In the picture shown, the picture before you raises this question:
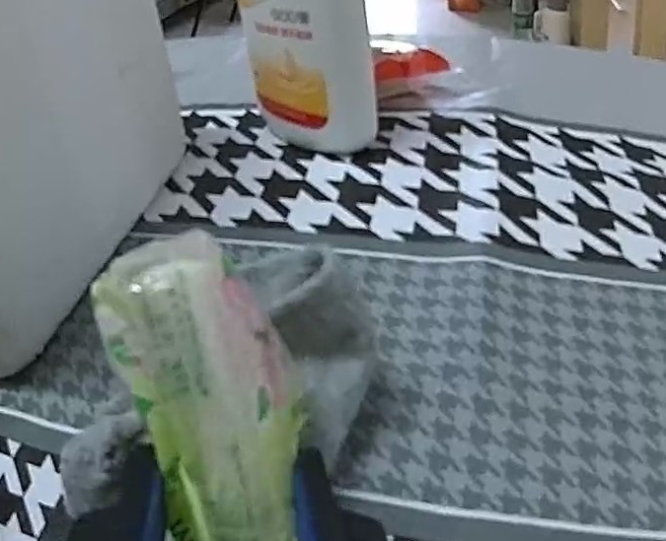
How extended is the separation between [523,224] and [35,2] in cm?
20.5

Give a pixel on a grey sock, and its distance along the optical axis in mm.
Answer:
(323, 328), 151 mm

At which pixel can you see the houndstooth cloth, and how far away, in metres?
[619, 387], 0.178 metres

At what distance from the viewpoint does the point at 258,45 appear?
281 millimetres

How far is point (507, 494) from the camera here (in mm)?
154

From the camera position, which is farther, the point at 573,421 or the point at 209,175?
the point at 209,175

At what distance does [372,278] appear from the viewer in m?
0.23

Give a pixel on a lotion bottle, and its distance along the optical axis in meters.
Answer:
(303,4), 0.247 meters

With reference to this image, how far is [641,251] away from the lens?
22.8cm

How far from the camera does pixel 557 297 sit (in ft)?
0.69

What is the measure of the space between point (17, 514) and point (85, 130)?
0.470ft

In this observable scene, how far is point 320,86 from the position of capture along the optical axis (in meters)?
0.27

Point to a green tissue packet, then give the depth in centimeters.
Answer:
[216, 387], 11.0 centimeters

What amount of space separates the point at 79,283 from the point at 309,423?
12.3cm

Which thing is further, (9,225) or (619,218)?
(619,218)

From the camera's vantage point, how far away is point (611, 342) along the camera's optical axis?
193mm

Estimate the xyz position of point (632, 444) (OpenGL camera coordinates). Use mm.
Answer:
(92, -50, -161)

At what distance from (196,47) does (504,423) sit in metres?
0.39

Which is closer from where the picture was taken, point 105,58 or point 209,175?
point 105,58

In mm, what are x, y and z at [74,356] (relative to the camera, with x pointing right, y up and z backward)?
(-93, -31, -203)

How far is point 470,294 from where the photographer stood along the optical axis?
0.21 m
